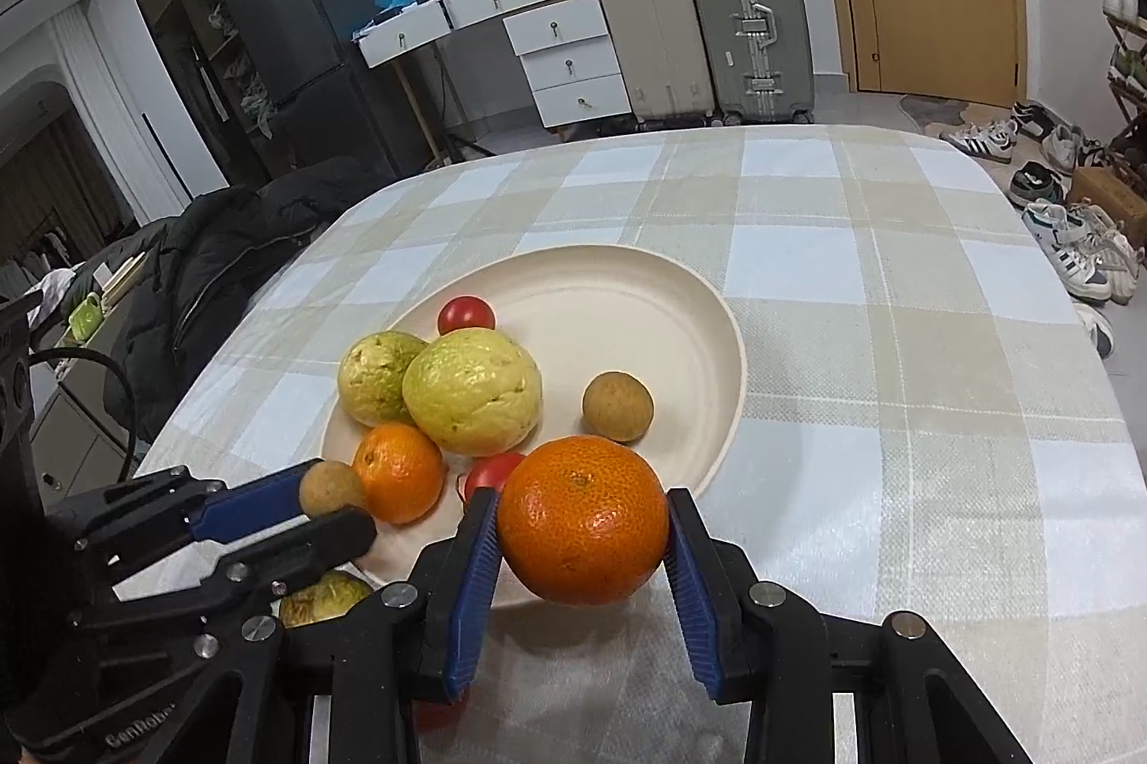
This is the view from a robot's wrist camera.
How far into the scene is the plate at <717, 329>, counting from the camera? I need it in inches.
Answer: 8.0 in.
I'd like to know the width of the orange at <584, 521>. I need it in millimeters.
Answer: 40 mm.
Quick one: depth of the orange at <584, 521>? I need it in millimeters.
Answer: 99 mm.
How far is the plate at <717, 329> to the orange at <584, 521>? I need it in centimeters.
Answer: 13.1 cm.
